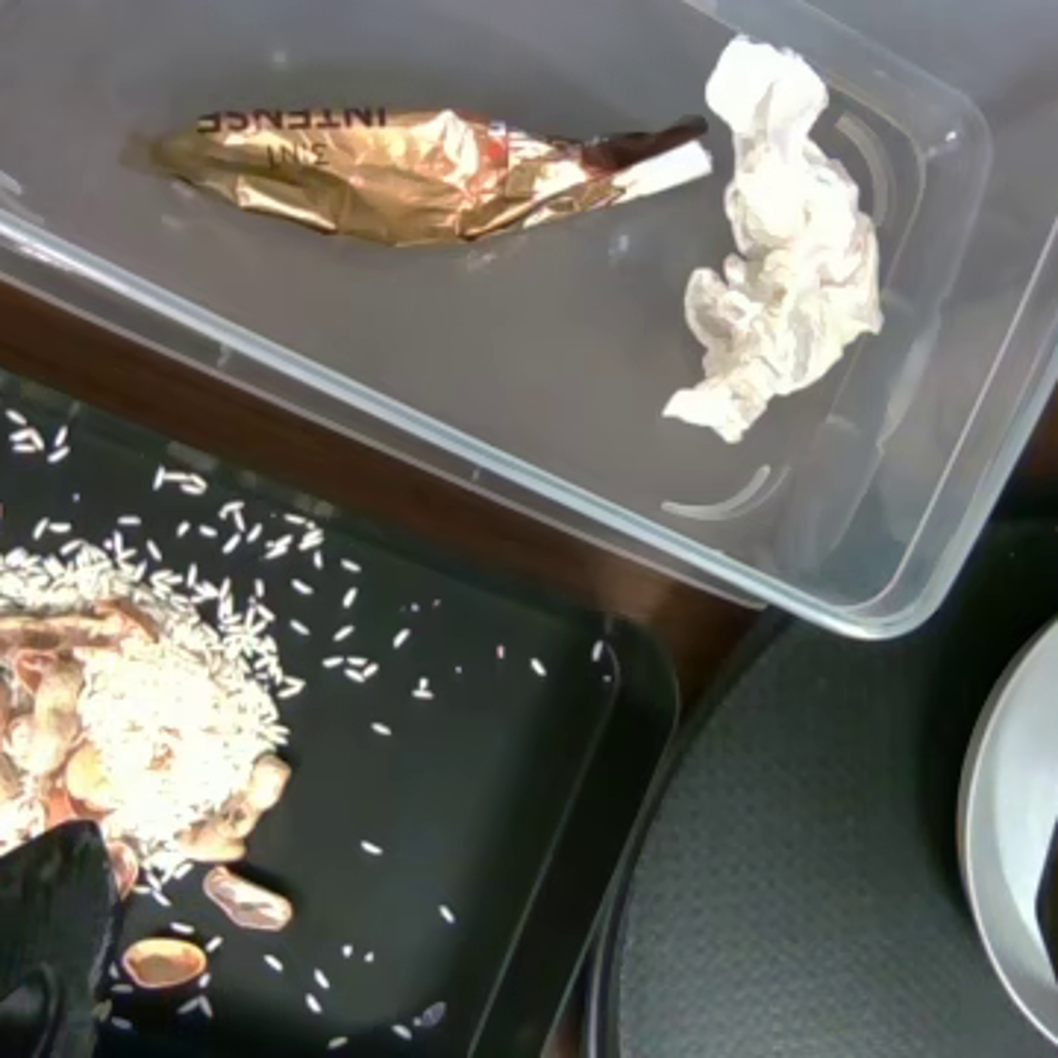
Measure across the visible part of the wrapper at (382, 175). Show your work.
Actual size ≈ 15.1 cm
Endpoints: (162, 168), (673, 186)
Apparent size = √((673 − 162)² + (186 − 168)²) = 511 px
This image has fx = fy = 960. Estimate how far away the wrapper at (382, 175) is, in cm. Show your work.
Distance = focal length × actual size / apparent size = 960 × 15.1 / 511 = 28.4 cm
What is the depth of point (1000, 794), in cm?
33.8
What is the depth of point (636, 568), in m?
0.322
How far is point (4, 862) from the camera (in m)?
0.080
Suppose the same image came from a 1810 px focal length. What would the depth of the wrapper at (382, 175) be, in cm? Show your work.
Distance = focal length × actual size / apparent size = 1810 × 15.1 / 511 = 53.5 cm
